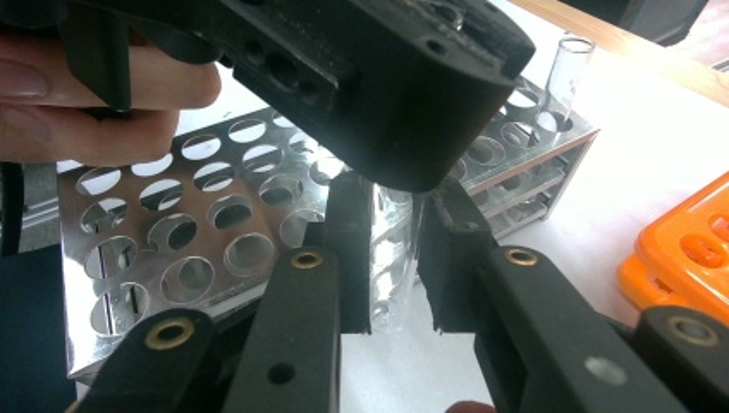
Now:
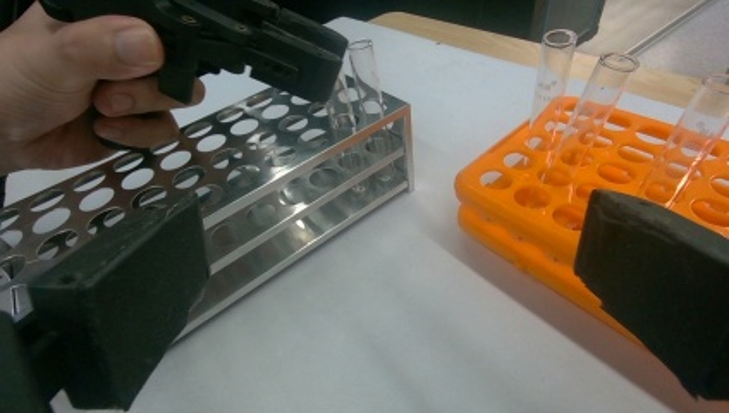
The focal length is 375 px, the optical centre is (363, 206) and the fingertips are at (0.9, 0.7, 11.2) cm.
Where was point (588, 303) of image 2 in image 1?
out of view
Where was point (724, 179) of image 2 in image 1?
out of view
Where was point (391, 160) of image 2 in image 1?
[547, 187]
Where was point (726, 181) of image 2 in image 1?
out of view
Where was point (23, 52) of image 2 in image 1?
out of view
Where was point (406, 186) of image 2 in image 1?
[544, 213]
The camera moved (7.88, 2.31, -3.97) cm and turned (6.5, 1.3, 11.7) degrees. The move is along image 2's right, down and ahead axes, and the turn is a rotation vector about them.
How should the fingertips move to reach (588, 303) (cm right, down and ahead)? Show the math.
In image 1: out of view, so can't triangulate
Estimated depth ≈ 18.4 cm
Right of the camera = (x − centre x) × depth ÷ focal length = (588 − 363) × 18.4 ÷ 375 = 11.0 cm
Down from the camera = (y − centre y) × depth ÷ focal length = (303 − 206) × 18.4 ÷ 375 = 4.8 cm
Offset = (right, down, depth) − fingertips = (11.0, 4.8, 18.4) − (0.9, 0.7, 11.2) = (10.1, 4.1, 7.2) cm
If I closed now, would that point be between the fingertips? no
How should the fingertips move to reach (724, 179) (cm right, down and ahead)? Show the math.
In image 1: out of view, so can't triangulate
Estimated depth ≈ 19.4 cm
Right of the camera = (x − centre x) × depth ÷ focal length = (724 − 363) × 19.4 ÷ 375 = 18.7 cm
Down from the camera = (y − centre y) × depth ÷ focal length = (179 − 206) × 19.4 ÷ 375 = -1.4 cm
Offset = (right, down, depth) − fingertips = (18.7, -1.4, 19.4) − (0.9, 0.7, 11.2) = (17.8, -2.1, 8.2) cm
If I closed now, would that point be between the fingertips? no
